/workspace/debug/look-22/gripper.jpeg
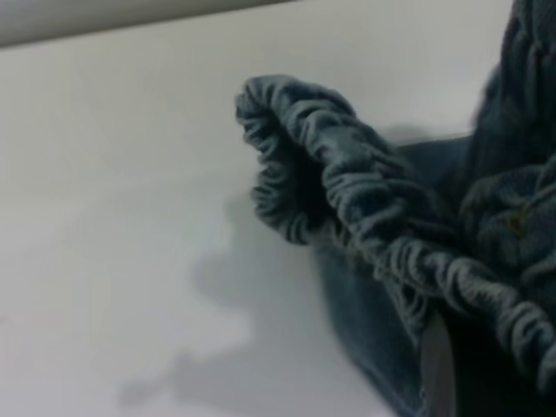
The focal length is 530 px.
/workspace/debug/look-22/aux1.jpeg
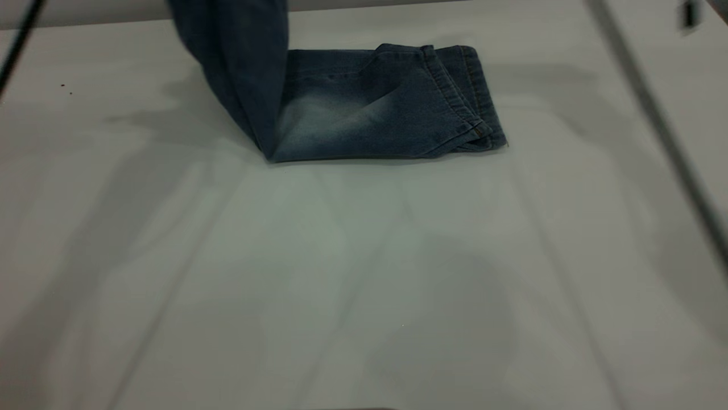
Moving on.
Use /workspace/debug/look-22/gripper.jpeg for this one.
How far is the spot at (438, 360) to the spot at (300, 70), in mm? 293 millimetres
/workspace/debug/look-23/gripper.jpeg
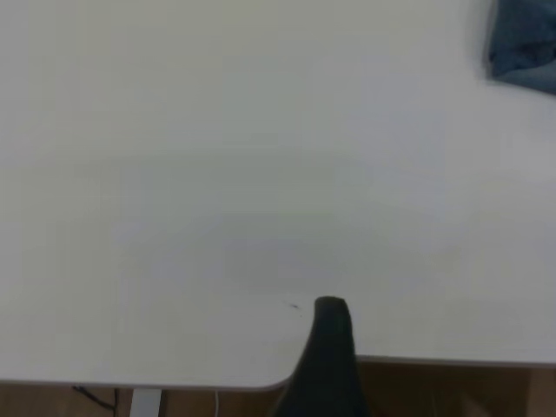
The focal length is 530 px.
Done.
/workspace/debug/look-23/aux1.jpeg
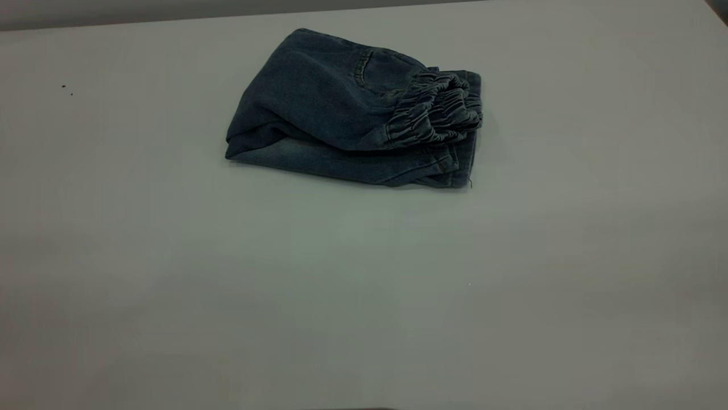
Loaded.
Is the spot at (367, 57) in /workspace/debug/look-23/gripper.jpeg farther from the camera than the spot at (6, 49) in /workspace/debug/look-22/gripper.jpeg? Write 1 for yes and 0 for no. 1
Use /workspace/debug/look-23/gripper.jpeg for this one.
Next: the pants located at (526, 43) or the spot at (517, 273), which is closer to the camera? the spot at (517, 273)
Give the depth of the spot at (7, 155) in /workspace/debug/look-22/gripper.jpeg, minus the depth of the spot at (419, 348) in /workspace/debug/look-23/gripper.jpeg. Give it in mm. -54 millimetres
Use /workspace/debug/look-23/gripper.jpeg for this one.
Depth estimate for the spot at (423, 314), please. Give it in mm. 407 millimetres
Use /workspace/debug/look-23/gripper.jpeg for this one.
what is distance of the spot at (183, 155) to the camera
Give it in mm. 480 millimetres
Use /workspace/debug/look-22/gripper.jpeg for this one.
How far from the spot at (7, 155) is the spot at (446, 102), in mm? 294 millimetres
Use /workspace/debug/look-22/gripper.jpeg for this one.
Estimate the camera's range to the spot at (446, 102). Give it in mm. 377 millimetres
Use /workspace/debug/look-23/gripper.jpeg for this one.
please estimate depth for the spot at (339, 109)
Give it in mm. 507 millimetres
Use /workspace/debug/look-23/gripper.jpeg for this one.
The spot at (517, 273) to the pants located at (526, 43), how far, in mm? 232 millimetres
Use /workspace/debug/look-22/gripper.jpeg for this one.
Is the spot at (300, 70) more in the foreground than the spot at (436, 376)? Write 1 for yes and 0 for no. 0
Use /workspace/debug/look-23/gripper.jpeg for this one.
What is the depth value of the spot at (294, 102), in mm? 513 millimetres
